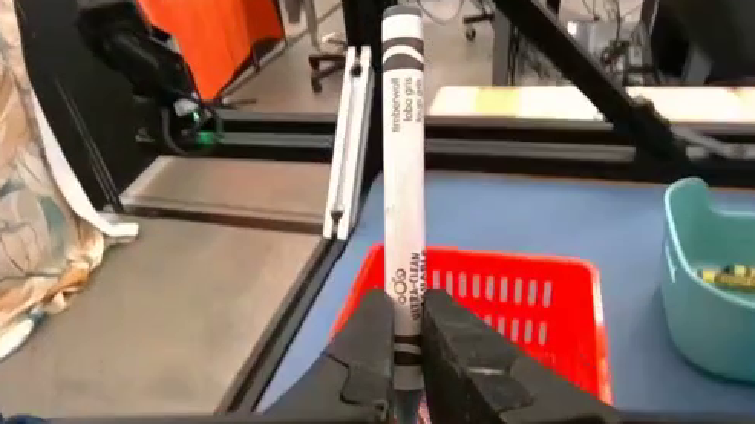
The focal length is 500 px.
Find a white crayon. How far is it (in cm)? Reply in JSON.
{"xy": [402, 17], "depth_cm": 10.6}
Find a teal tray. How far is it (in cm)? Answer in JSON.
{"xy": [735, 329], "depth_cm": 21.6}
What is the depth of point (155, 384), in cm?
130.3
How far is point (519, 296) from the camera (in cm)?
26.7
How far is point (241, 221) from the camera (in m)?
1.860
